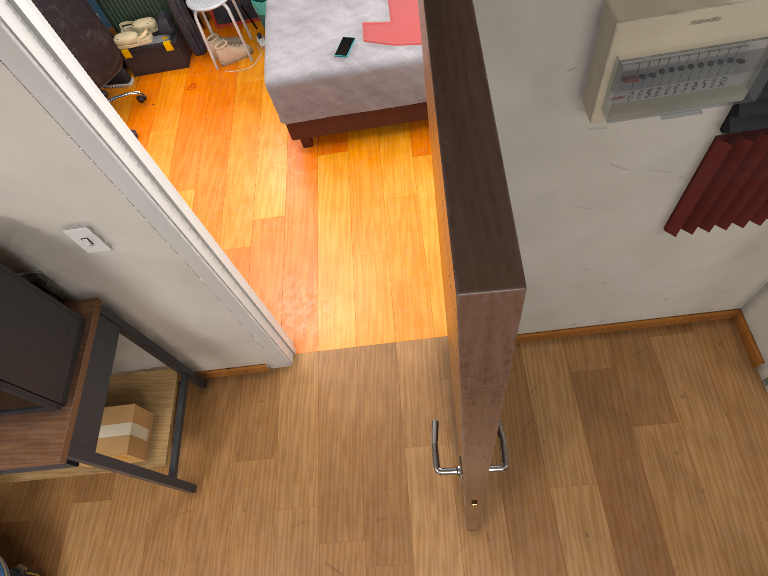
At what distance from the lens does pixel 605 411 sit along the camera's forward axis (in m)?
2.162

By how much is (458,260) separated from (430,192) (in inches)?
102.06

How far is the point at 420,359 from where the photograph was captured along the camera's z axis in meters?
2.387

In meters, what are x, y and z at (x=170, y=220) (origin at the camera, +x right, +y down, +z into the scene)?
(-0.603, -0.191, 1.465)

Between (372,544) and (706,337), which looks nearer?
(372,544)

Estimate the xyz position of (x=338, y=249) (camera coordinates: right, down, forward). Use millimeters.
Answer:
(-241, -204, 2746)

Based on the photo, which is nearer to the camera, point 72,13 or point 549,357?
point 549,357

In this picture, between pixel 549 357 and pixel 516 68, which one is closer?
pixel 516 68

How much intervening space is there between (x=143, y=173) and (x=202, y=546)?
5.183 feet

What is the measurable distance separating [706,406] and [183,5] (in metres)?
3.760

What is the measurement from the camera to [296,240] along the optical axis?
9.230 feet

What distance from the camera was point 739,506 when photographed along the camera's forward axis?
193.3cm

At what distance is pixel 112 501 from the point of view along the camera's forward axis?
2.276m

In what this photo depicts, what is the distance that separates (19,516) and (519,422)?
2240 mm

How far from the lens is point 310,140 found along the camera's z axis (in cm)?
308.4

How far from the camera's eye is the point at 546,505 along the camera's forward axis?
6.648 ft

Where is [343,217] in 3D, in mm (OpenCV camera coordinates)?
(-222, -387, 2842)

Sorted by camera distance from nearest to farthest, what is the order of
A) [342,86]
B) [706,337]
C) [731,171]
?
[731,171] < [706,337] < [342,86]

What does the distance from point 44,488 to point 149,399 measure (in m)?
0.683

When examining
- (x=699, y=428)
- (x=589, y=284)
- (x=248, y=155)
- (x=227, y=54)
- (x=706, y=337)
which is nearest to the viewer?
(x=589, y=284)

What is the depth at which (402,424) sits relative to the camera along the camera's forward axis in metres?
2.257

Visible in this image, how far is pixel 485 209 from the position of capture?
0.320m

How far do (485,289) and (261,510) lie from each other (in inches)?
85.40
